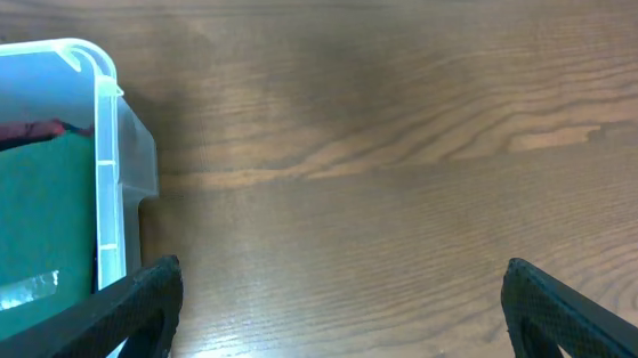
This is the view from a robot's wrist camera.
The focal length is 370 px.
Is the gripper more to the left than the green garment seen at (37, 176) is? Answer: No
Does the container seen at (49, 78) lie closer than 0.37 meters to the tips of the claw? Answer: Yes
How much more must the gripper move forward for its fingers to be level with the green garment seen at (37, 176), in m? Just the number. Answer: 0.125
